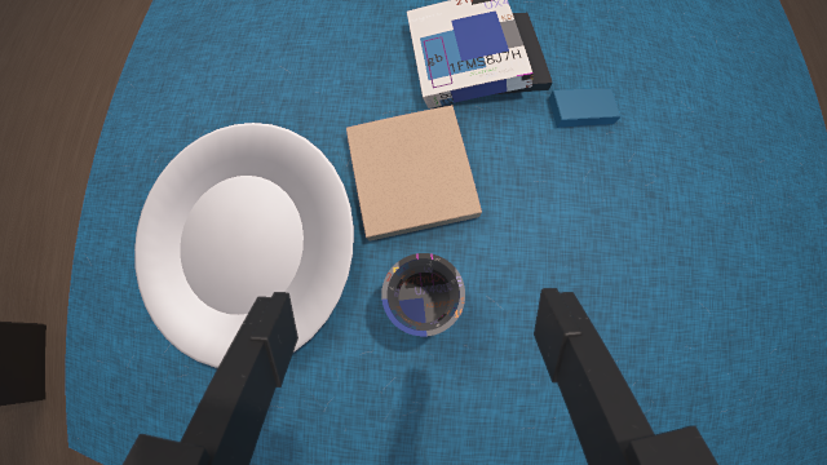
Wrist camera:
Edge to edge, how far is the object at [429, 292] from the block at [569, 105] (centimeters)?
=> 20.2 centimeters
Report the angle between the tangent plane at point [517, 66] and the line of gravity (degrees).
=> 78°
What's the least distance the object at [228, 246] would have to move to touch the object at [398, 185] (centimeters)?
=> 0.9 centimeters
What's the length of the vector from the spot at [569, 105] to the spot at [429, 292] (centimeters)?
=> 24.7 centimeters
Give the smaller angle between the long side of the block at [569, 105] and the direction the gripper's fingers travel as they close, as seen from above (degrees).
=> 6°
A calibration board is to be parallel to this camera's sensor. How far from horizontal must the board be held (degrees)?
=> 11°
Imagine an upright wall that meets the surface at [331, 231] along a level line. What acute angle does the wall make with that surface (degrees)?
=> 70°
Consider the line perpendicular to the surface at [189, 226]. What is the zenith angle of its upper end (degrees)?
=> 2°
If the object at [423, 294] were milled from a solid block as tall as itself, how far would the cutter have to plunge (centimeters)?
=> 6.8 centimeters
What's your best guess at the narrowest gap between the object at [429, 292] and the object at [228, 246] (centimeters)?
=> 4.3 centimeters
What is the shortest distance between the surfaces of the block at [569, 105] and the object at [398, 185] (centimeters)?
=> 11.1 centimeters
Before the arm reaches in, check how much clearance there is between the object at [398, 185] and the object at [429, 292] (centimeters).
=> 3.6 centimeters
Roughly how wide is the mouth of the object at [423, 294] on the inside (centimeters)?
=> 5.7 centimeters
